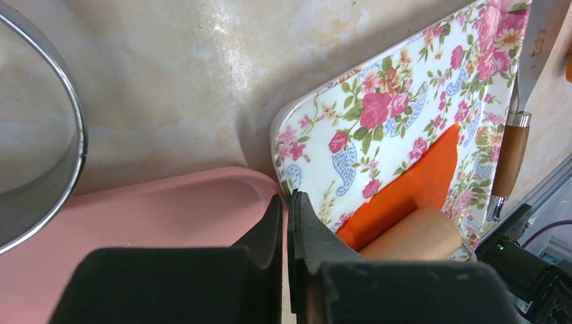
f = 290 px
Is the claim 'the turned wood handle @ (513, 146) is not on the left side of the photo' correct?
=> Yes
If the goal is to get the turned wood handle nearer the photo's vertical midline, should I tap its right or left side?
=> Right
